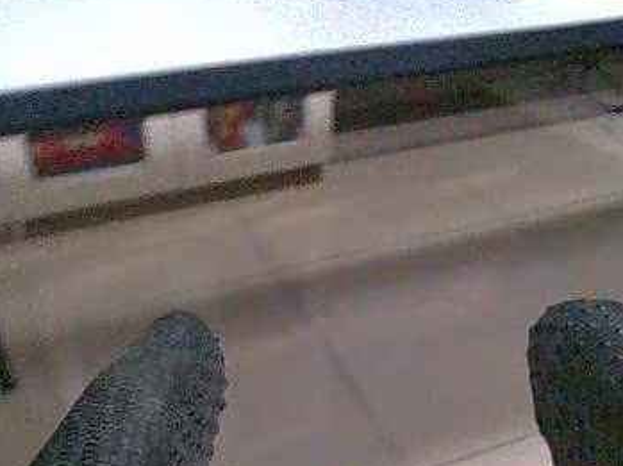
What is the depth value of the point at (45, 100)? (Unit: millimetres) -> 342 millimetres
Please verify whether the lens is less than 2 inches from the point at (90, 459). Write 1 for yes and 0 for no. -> 0
